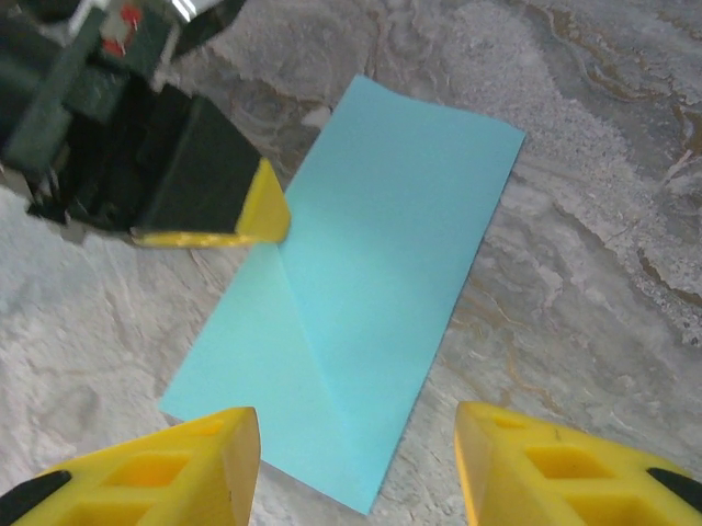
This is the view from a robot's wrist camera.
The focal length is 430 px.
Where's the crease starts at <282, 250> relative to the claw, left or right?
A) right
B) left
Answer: B
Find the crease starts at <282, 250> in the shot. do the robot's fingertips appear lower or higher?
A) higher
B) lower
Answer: B
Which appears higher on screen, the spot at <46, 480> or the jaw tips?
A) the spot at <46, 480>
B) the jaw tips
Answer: B
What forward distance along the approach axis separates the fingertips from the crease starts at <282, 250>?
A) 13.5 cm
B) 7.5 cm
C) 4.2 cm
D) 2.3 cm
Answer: A
